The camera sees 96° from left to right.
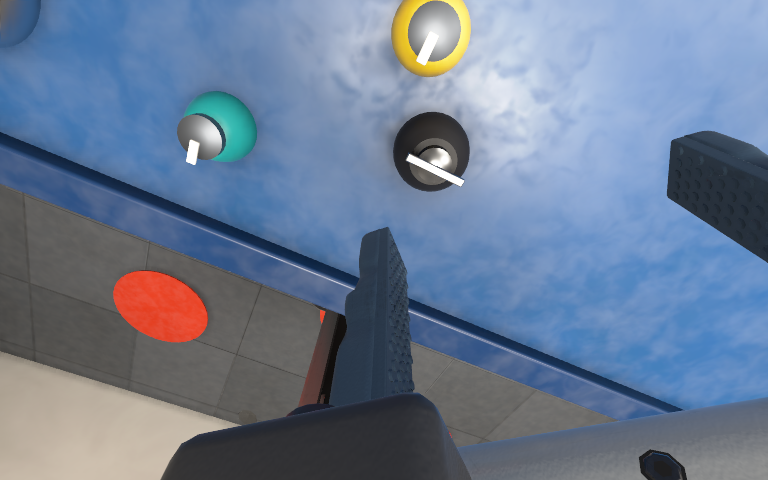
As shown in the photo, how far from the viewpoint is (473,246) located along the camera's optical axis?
15.98 inches

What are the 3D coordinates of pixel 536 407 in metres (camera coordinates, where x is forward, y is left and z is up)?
(1.891, -0.835, -0.917)

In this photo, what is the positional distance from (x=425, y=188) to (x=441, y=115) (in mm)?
69

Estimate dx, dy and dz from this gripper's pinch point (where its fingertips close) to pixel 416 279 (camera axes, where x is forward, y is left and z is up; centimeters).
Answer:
(29.7, -3.5, -4.7)

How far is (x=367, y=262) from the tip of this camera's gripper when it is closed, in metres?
0.024

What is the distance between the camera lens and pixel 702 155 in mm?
101

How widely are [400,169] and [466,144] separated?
66 mm

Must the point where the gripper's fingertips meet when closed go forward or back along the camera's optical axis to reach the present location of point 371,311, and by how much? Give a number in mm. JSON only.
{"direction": "back", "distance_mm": 42}

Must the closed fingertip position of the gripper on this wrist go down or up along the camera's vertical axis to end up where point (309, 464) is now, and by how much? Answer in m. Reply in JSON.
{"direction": "down", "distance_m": 0.018}

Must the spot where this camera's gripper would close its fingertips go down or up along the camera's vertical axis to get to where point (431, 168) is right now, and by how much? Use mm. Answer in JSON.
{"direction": "up", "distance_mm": 64}

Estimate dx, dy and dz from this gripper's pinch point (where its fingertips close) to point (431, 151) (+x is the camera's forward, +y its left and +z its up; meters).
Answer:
(0.165, -0.035, 0.080)

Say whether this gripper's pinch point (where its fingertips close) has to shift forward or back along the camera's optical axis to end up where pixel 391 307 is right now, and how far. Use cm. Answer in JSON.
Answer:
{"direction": "back", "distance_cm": 3.8}

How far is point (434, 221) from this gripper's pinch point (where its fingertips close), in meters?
0.262

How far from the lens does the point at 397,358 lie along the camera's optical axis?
0.087m

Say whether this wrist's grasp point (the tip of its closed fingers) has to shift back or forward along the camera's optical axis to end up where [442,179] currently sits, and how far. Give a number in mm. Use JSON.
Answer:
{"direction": "forward", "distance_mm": 179}

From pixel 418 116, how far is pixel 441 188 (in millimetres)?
72

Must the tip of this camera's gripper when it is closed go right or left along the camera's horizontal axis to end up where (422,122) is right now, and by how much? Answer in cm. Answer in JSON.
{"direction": "right", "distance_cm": 2.9}

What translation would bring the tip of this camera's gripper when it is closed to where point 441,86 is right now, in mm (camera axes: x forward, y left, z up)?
(187, -48, 147)

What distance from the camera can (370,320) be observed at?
0.092 meters

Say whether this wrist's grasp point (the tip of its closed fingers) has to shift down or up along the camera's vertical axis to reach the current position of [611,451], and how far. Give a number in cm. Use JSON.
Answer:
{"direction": "down", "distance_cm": 2.3}
